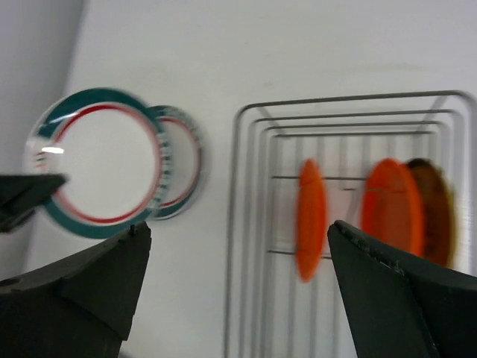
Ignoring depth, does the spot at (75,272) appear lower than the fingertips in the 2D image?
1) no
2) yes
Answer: 2) yes
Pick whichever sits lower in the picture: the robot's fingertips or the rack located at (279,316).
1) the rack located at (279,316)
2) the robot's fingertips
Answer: 1) the rack located at (279,316)
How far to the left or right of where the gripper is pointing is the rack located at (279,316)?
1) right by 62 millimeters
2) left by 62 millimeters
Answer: 1) right by 62 millimeters
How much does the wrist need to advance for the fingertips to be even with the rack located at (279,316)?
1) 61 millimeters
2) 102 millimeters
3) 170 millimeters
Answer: 1) 61 millimeters
